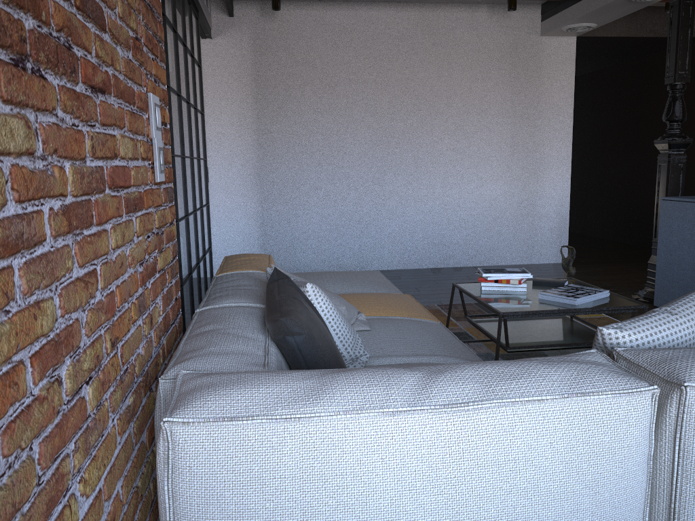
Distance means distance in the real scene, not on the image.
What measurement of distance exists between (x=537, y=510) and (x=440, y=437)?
0.25 meters

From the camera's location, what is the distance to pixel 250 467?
1147 mm

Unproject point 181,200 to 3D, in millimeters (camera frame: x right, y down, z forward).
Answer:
(-1014, -391, 3677)

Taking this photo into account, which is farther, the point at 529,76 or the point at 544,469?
the point at 529,76

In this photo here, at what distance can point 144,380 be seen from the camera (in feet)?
5.09

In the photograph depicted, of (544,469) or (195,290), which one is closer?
(544,469)

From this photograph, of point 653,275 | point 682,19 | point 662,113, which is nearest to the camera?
point 682,19

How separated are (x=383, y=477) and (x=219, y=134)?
17.5 feet

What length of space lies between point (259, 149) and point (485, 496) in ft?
17.4

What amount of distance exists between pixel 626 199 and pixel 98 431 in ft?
27.2

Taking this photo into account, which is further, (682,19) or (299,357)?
(682,19)

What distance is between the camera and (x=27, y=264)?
33.3 inches

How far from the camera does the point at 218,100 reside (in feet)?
19.7

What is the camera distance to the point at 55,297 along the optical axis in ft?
3.14

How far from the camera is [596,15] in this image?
5.46 meters

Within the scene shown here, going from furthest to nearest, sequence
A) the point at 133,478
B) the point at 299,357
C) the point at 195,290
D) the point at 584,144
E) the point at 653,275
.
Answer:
the point at 584,144 → the point at 653,275 → the point at 195,290 → the point at 299,357 → the point at 133,478

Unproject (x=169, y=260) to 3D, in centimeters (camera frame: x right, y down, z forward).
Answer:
(-59, -1, 198)

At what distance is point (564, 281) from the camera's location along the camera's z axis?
3450 mm

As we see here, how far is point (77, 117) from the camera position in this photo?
1094 millimetres

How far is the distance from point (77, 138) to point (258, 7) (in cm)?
536

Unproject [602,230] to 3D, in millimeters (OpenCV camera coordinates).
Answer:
(3715, -487, 8773)

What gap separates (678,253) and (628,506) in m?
3.56

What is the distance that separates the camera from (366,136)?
20.5 ft
